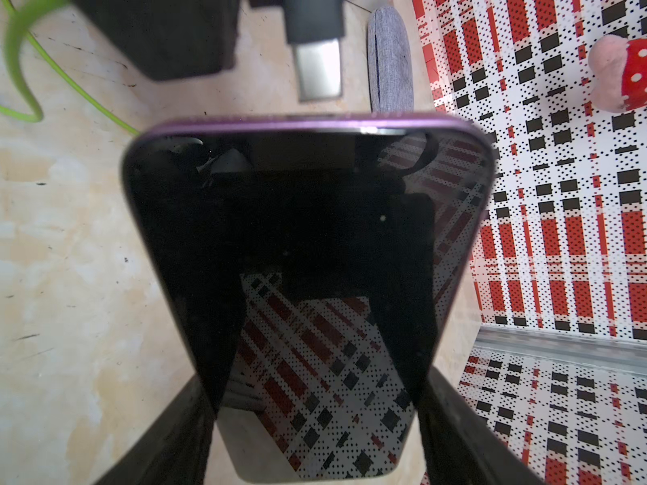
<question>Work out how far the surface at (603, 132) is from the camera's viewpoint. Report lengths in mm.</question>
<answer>442</answer>
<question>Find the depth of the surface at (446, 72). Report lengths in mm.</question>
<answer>547</answer>
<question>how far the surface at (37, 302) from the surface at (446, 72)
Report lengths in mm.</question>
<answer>665</answer>
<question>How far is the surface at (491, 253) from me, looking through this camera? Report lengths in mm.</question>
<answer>594</answer>
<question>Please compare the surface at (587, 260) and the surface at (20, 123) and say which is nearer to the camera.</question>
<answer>surface at (20, 123)</answer>
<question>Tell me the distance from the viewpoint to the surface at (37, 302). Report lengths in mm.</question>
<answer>127</answer>
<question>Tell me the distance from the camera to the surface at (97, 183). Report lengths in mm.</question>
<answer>148</answer>
